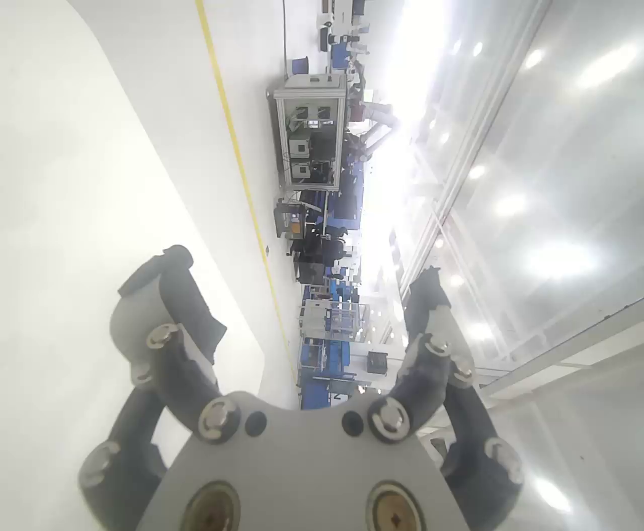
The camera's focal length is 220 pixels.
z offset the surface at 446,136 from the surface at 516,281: 1.5 m.
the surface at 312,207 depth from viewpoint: 3.5 m.
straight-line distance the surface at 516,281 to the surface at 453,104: 4.6 m.
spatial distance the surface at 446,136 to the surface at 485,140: 1.1 m.
